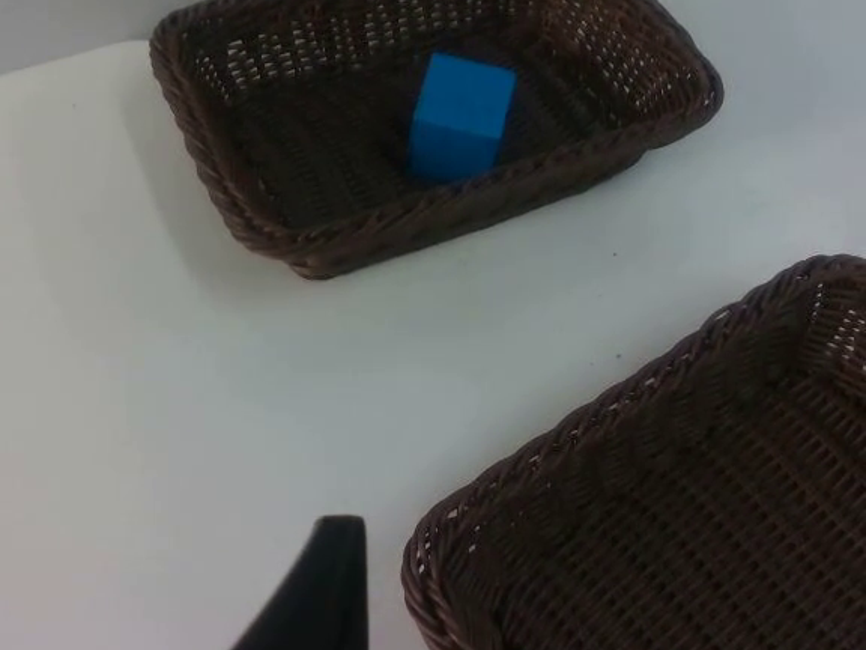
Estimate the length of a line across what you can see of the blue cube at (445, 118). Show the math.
Actual size ≈ 4.8 cm
Endpoints: (415, 110), (501, 133)
Size in pixels = √((501 − 415)² + (133 − 110)²) = 89 px
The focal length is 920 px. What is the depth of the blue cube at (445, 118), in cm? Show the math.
Depth = focal length × actual size / size in pixels = 920 × 4.8 / 89 = 49.6 cm
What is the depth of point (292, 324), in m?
0.509
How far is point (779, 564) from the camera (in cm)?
43.6
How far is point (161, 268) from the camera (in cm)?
52.7
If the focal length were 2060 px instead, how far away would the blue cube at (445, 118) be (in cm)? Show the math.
Depth = focal length × actual size / size in pixels = 2060 × 4.8 / 89 = 111.1 cm
